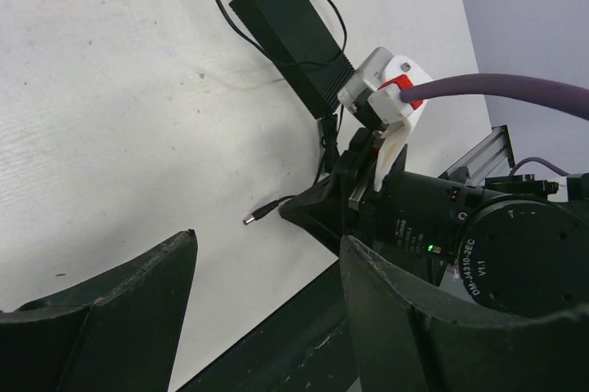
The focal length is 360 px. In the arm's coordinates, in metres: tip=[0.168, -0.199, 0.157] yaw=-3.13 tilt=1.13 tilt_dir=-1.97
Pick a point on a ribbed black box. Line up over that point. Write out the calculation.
Ribbed black box: pixel (284, 24)
Going straight down, the gripper lands at: (146, 236)
Error right in the image ≈ 0.106 m
Error up in the image ≈ 0.195 m
Image right, in the arm's axes = (cos(yaw), sin(yaw)) = (cos(-3.13), sin(-3.13)) = (-1.000, -0.012)
Image up, in the arm's axes = (-sin(yaw), cos(yaw)) = (0.012, -1.000)
Move = error right × image right + error up × image up = 0.106 × (-1.000, -0.012) + 0.195 × (0.012, -1.000) = (-0.104, -0.196) m
New position = tip + move = (0.168, -0.199) + (-0.104, -0.196) = (0.064, -0.395) m
Distance to move = √((-0.104)² + (-0.196)²) = 0.222 m
Lined up before moving (within 0.02 m)? 0.222 ≥ 0.02, so no
